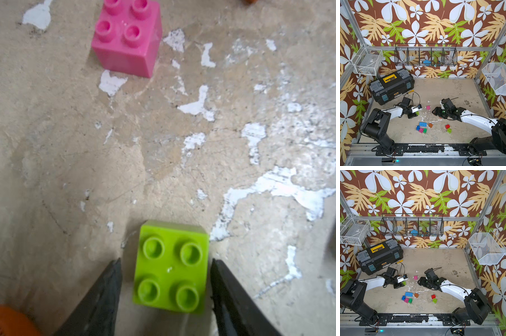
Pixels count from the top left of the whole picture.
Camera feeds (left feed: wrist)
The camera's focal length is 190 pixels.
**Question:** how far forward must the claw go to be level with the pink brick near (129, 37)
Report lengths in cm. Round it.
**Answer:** 5cm

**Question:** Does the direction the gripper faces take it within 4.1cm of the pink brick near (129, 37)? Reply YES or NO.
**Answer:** NO

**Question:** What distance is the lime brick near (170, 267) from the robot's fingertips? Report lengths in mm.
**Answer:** 16mm

